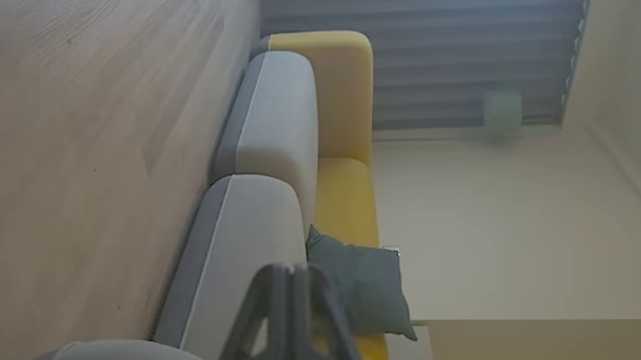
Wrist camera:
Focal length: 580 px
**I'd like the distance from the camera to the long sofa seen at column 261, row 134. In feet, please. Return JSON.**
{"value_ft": 6.9}

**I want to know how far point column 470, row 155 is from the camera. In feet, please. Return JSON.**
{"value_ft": 12.1}

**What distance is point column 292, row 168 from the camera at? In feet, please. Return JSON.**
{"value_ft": 6.6}

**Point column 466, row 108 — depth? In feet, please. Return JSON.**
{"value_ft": 12.8}

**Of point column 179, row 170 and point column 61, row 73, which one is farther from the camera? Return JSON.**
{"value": "point column 179, row 170"}

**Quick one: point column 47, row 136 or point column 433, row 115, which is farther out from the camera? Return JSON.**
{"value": "point column 433, row 115"}

